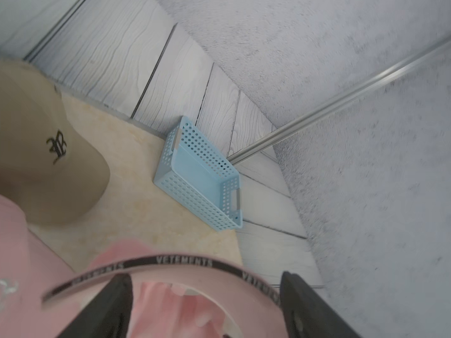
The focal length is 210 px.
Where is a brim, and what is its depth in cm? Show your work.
Pixel: (55, 200)
Endpoints: (34, 222), (95, 149)
Apparent span = √((95 - 34)² + (222 - 149)²) = 95 px
Physical span ≈ 15.5 cm
Depth = focal length × physical span / apparent span = 210 × 15.5 / 95 = 34.3 cm
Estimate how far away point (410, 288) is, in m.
0.49
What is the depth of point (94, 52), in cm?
40.7
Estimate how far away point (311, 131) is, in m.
0.73
